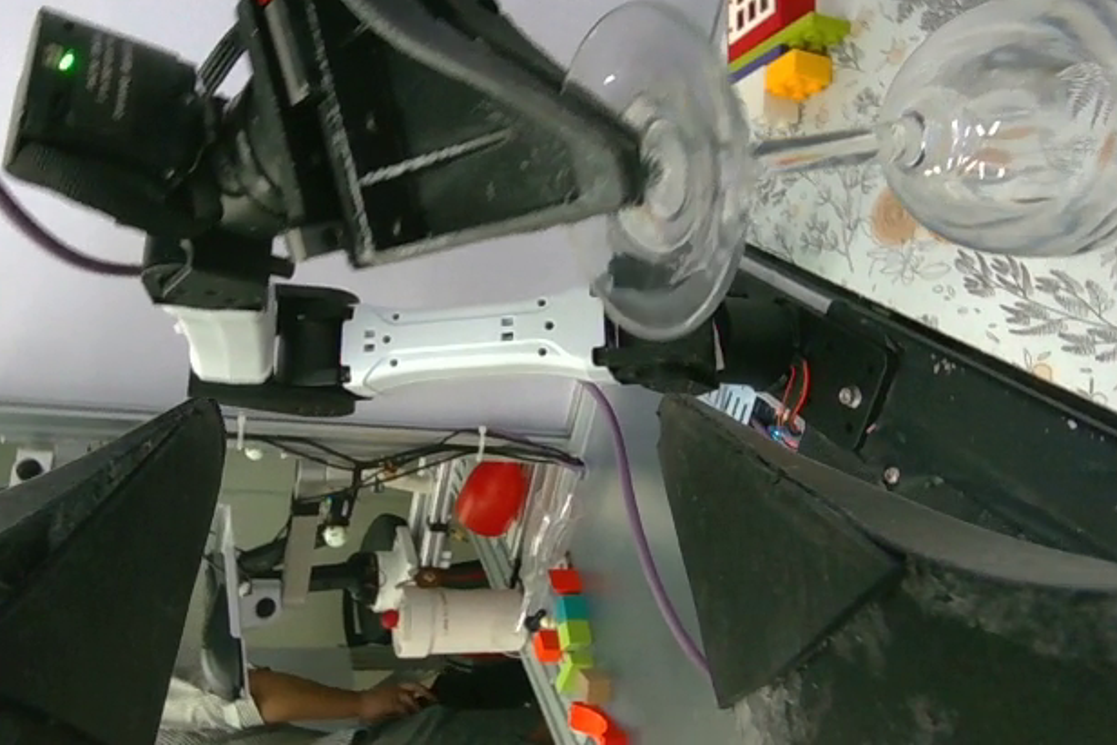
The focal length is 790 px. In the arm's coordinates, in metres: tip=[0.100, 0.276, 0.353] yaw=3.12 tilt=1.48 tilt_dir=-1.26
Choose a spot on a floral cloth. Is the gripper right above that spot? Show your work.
Floral cloth: pixel (1090, 319)
Going straight down, the gripper lands: right of the image
Offset right in the image ≈ -0.114 m
Offset up in the image ≈ 0.093 m
Image right, in the arm's axes = (cos(yaw), sin(yaw)) = (cos(3.12), sin(3.12)) = (-1.000, 0.022)
Image up, in the arm's axes = (-sin(yaw), cos(yaw)) = (-0.022, -1.000)
Move = offset right × image right + offset up × image up = -0.114 × (-1.000, 0.022) + 0.093 × (-0.022, -1.000) = (0.112, -0.096) m
New position = tip + move = (0.100, 0.276) + (0.112, -0.096) = (0.212, 0.180) m
Distance to move = √(0.112² + (-0.096)²) = 0.148 m
Lined up (within 0.02 m)? 0.148 ≥ 0.02, so no
